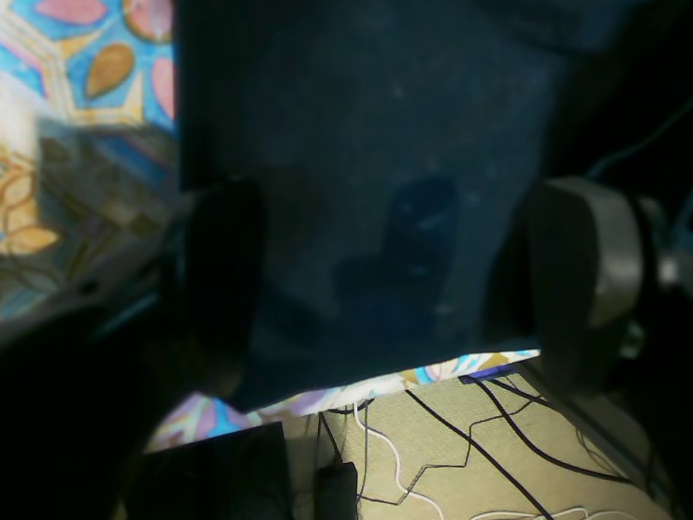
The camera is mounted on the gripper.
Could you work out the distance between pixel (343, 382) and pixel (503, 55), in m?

0.123 m or so.

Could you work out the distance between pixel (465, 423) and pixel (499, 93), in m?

1.170 m or so.

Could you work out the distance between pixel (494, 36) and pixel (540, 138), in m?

0.038 m or so.

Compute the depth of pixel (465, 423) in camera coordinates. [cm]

Roughly 121.5 cm.

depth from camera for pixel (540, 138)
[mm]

169 mm, roughly.

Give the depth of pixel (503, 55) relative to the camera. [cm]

15.8 cm, roughly.

